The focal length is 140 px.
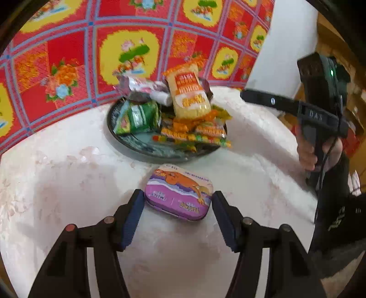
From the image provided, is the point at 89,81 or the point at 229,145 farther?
the point at 89,81

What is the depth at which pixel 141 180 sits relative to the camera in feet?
0.452

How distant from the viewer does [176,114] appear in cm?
14.9

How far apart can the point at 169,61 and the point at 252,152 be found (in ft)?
0.791

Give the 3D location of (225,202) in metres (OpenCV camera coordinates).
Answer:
(0.036, 0.034, 0.096)

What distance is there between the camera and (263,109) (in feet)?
1.080

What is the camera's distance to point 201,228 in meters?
0.116

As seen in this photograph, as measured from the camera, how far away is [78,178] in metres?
0.121

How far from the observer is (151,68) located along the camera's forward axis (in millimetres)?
238

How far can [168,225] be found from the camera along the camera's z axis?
113mm

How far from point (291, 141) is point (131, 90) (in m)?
0.361

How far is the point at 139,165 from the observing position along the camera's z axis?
0.148 metres

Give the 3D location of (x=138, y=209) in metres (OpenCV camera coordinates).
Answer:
(-0.030, 0.041, 0.099)

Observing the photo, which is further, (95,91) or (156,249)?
(95,91)

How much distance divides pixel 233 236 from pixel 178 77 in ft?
0.555

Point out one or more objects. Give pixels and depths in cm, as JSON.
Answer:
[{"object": "tall yellow-orange packet", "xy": [189, 94], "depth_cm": 14.5}, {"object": "green packet", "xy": [139, 117], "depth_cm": 14.9}, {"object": "dark round plate", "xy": [137, 143], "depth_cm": 15.4}, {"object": "purple mint tin", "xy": [179, 195], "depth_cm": 10.9}]

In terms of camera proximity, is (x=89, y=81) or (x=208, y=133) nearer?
(x=208, y=133)

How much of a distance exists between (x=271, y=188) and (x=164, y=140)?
0.160 meters
